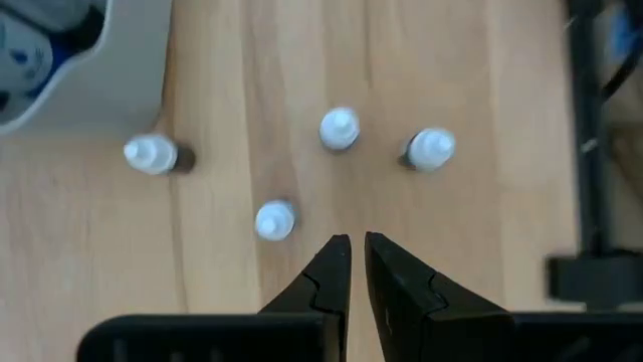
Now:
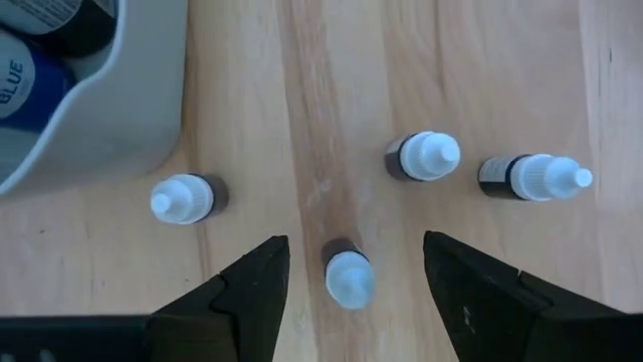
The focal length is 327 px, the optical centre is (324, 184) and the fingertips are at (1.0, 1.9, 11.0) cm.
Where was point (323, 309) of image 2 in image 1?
[265, 253]
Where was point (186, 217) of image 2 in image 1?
[152, 164]
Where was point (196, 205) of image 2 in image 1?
[159, 156]
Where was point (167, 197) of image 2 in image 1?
[134, 145]
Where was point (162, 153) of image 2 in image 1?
[144, 122]
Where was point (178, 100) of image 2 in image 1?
[159, 81]
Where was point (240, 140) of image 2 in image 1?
[207, 116]
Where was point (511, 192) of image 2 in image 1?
[409, 162]
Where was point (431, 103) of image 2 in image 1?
[360, 93]
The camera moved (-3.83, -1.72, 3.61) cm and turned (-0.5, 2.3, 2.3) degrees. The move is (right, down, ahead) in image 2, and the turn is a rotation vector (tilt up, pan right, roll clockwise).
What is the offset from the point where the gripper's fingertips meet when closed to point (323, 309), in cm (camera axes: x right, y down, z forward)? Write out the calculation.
Match in image 1: (265, 253)
Lens distortion: small
Corrected for the turn = (265, 253) rotated by (0.5, -2.3, -2.3) degrees = (254, 253)
Parallax in x = 254 - 323 = -69 px
Pixels from centre = 254 - 324 = -70 px
Depth = (focal length * move right - pixels from centre * move ahead) / parallax = (327 * (-3.83) - (-70) * 3.61) / (-69) = (-1252.41 - (-252.7)) / (-69) = -999.71 / (-69) = 14.5 cm
Right of the camera = (x - centre x) * depth / focal length = (323 - 324) * 14.5 / 327 = 0.0 cm
Down from the camera = (y - centre y) * depth / focal length = (309 - 184) * 14.5 / 327 = 5.5 cm
Offset = (right, down, depth) - fingertips = (0.0, 5.5, 14.5) - (1.0, 1.9, 11.0) = (-1.0, 3.6, 3.5) cm
Would the fingertips close on that exact spot? no
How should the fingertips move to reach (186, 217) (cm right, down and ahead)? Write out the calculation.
Match in image 1: (152, 164)
Lens distortion: small
Corrected for the turn = (152, 164) rotated by (0.5, -2.3, -2.3) degrees = (134, 168)
Parallax in x = 134 - 186 = -52 px
Pixels from centre = 134 - 324 = -190 px
Depth = (focal length * move right - pixels from centre * move ahead) / parallax = (327 * (-3.83) - (-190) * 3.61) / (-52) = (-1252.41 - (-685.9)) / (-52) = -566.51 / (-52) = 10.9 cm
Right of the camera = (x - centre x) * depth / focal length = (186 - 324) * 10.9 / 327 = -4.6 cm
Down from the camera = (y - centre y) * depth / focal length = (217 - 184) * 10.9 / 327 = 1.1 cm
Offset = (right, down, depth) - fingertips = (-4.6, 1.1, 10.9) - (1.0, 1.9, 11.0) = (-5.6, -0.8, -0.1) cm
Would the fingertips close on that exact spot? no
